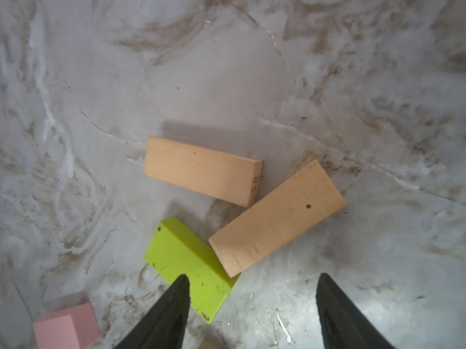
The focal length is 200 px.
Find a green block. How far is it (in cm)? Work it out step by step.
Position in the image: (179, 253)
Edge pixels: (155, 230), (224, 300)
Span in the image = √((224 − 155)² + (300 − 230)²) = 98 px
Real span ≈ 6.0 cm
Distance from the camera = focal length × real span / span in the image = 200 × 6.0 / 98 = 12.2 cm
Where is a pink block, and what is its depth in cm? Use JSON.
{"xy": [68, 330], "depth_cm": 16.1}
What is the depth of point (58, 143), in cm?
17.7
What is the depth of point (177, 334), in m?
0.082
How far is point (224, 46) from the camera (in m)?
0.122
